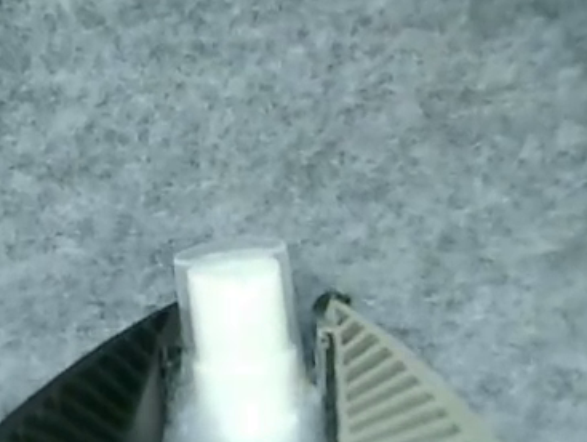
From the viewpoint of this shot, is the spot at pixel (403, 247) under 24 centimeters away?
Yes.
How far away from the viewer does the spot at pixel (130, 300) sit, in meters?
Roughly 0.112 meters.
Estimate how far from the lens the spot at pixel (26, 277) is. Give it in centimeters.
Roughly 11.1 centimeters.
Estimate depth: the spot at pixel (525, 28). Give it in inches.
Roughly 4.0 inches.
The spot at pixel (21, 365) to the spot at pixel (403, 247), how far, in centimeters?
Roughly 6.5 centimeters.
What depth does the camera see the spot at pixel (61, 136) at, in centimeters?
Roughly 10.5 centimeters.
